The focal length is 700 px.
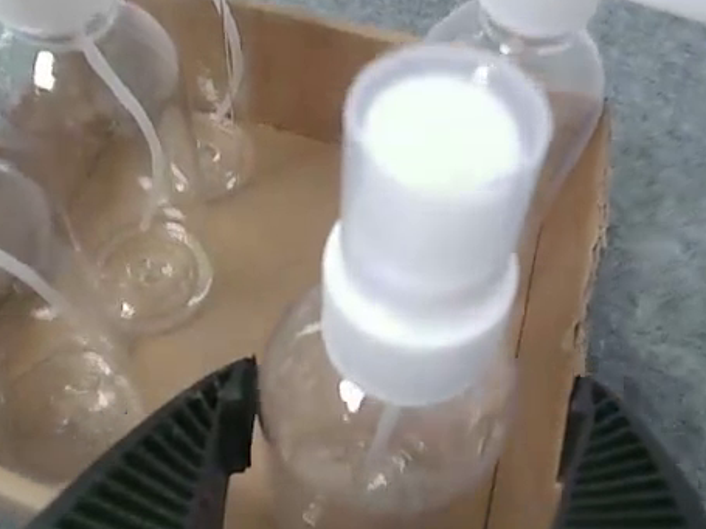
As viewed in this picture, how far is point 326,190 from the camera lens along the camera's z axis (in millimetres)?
279

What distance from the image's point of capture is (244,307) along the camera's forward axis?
0.25 metres

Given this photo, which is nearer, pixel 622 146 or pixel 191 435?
pixel 191 435

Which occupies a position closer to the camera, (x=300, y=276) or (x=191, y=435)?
(x=191, y=435)

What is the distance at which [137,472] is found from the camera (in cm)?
9.7

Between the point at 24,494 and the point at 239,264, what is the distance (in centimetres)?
11.9

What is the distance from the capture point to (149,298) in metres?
0.24

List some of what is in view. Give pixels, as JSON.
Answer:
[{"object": "bottles", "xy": [64, 87]}]

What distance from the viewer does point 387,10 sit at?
13.20 inches

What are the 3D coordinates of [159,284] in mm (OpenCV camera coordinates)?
(-68, 7, 244)

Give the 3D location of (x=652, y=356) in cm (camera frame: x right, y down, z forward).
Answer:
(10.5, 3.2, 24.9)

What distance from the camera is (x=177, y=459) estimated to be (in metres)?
0.10

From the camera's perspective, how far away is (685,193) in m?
0.29

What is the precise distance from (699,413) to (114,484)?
0.21m

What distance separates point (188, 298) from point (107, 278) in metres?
0.03

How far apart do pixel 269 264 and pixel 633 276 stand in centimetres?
13.6

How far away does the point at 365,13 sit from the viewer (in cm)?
33.3
